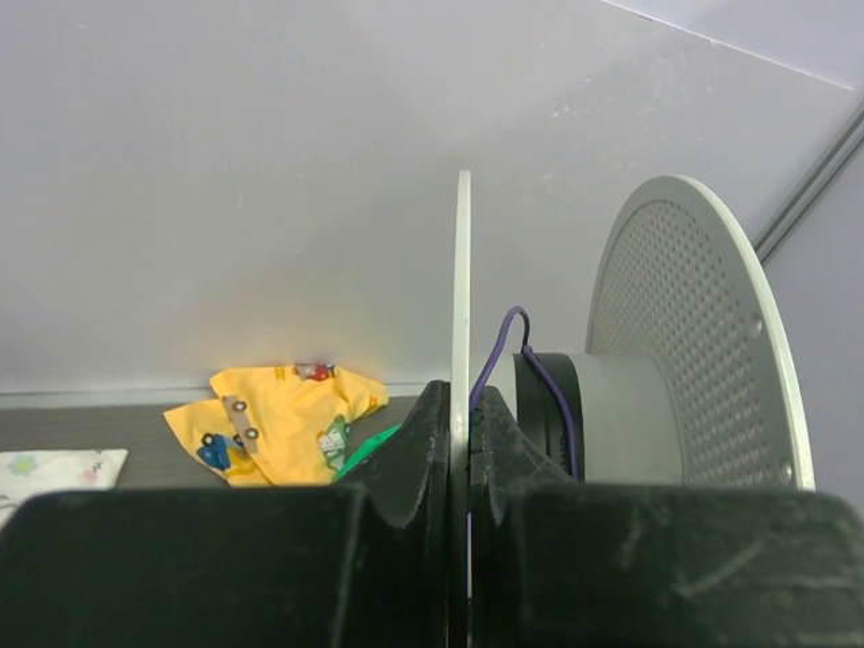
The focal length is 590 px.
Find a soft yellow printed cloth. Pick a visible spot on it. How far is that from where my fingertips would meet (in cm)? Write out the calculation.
Where the fingertips would meet: at (458, 397), depth: about 14.9 cm
Soft yellow printed cloth: at (263, 435), depth: about 75.2 cm
Ahead = object depth - fingertip depth = 75.2 - 14.9 = 60.3 cm
Right of the fingertips: about -26.2 cm
Down from the fingertips: about 12.1 cm
Total distance = sqrt(ahead^2 + right^2 + down^2) = sqrt(60.3^2 + (-26.2)^2 + 12.1^2) = 66.9 cm
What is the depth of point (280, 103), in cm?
56.0
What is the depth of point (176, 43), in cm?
49.7
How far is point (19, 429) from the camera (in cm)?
66.7
